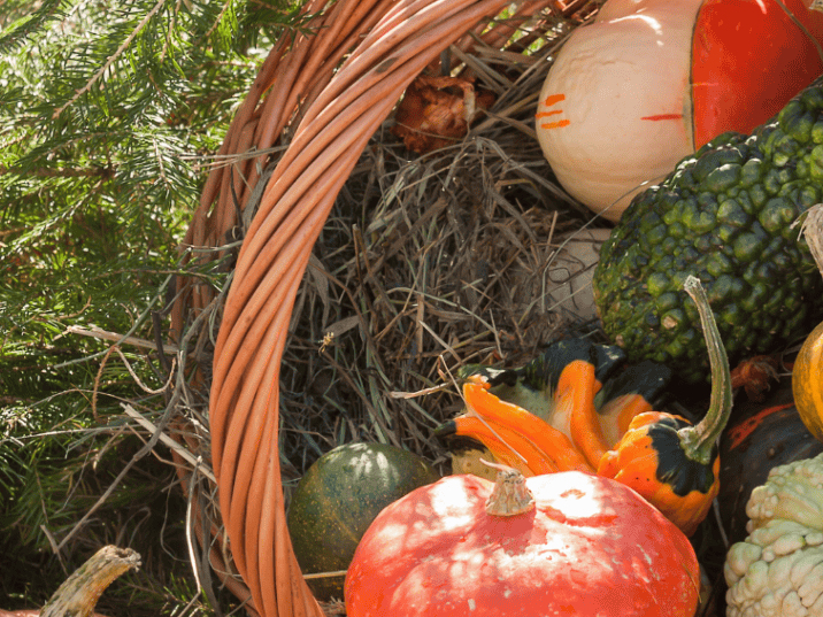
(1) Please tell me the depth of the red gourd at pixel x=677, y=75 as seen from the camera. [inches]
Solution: 33.0 in.
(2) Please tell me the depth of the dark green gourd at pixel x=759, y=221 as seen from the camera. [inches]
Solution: 30.9 in.
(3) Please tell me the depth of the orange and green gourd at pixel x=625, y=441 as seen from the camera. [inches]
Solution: 28.6 in.
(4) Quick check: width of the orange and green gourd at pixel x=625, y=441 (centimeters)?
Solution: 12.6 cm.
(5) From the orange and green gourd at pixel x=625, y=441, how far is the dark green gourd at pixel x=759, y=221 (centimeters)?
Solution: 14.0 cm.
